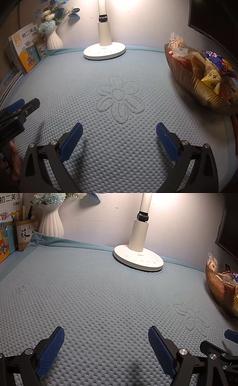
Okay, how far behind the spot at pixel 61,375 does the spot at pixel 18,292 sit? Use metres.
0.071 meters
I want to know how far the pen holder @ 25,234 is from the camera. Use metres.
0.288 meters
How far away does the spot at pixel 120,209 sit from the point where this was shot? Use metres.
0.351 meters
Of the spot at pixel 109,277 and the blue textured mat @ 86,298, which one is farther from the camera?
the spot at pixel 109,277
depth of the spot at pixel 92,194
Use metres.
0.299 meters
